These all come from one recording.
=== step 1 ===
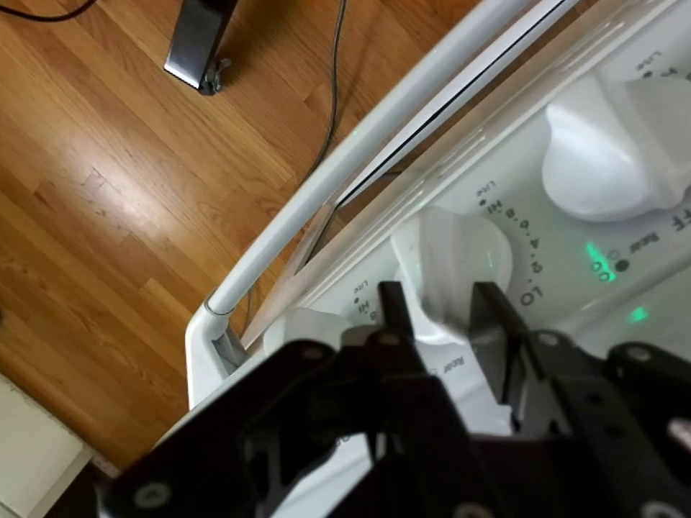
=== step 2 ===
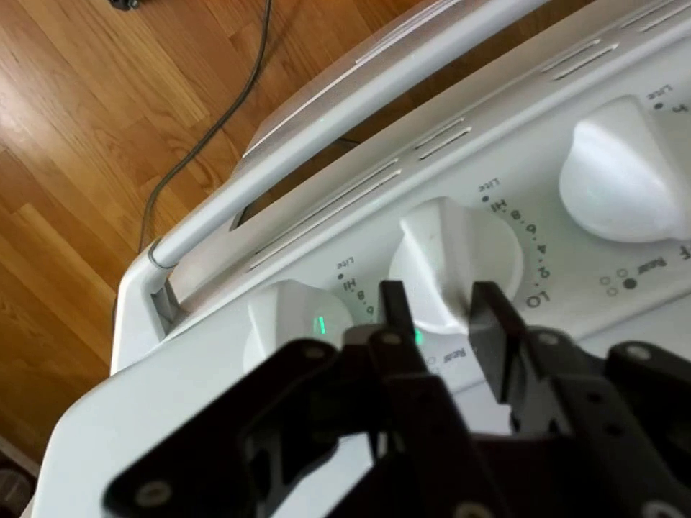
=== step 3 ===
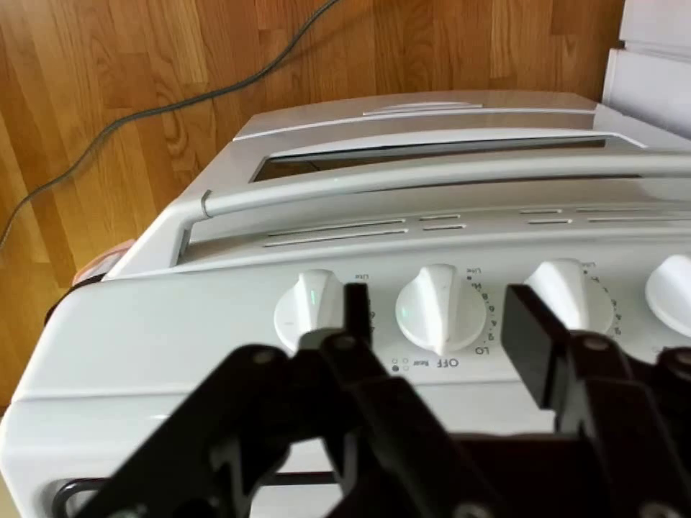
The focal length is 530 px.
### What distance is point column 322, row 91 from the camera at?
Estimated at 112.6 centimeters.

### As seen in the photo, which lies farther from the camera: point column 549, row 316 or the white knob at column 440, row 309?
The white knob at column 440, row 309, I'd say.

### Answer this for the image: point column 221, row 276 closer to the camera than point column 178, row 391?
no

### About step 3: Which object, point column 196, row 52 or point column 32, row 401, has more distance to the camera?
Point column 196, row 52 is further.

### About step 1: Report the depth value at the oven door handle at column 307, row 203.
Somewhere near 29.4 centimeters.

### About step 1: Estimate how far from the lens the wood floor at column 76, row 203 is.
Depth: 127.7 centimeters.

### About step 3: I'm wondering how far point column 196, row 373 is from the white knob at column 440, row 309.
Looks like 14.3 centimeters.

